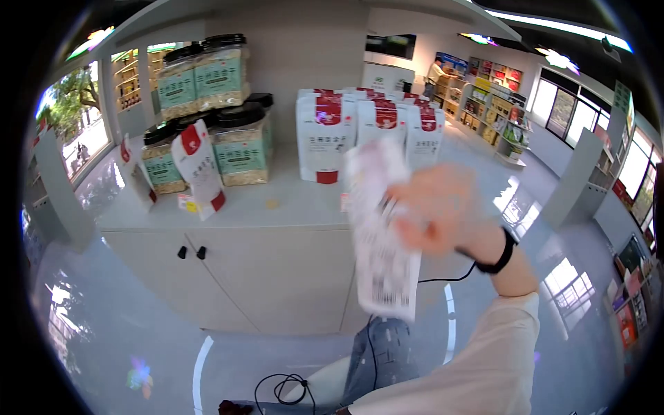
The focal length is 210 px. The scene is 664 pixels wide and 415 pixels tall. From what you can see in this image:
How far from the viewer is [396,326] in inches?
25.79

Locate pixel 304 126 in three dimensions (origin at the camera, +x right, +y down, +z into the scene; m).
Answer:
(-0.094, -0.187, 0.428)

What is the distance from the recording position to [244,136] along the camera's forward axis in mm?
400

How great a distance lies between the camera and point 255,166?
0.45 metres

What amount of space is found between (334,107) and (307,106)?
5.8 cm

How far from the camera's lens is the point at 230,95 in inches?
14.83

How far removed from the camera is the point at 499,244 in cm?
19.8

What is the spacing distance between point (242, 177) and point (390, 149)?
36.0 cm

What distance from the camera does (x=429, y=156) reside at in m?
0.53

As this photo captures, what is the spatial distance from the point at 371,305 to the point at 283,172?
0.42m

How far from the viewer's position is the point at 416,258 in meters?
0.20

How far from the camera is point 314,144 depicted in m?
0.45

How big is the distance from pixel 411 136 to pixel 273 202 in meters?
0.36

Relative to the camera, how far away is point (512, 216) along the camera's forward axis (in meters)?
4.86

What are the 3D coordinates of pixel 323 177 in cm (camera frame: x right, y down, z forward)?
(-5.8, -8.2, 50.1)

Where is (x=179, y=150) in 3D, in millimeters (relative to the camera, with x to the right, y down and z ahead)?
(-287, -105, 268)
